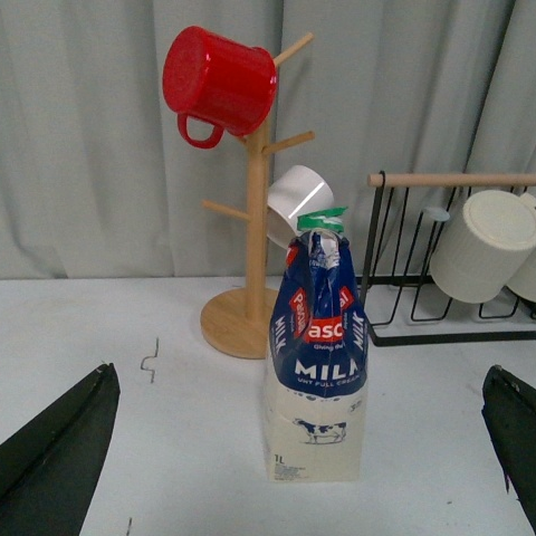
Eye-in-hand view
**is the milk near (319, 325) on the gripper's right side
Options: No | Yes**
Yes

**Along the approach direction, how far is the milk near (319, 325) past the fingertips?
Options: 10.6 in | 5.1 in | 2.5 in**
5.1 in

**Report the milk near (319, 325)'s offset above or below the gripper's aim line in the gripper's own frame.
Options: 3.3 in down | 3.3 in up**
3.3 in down

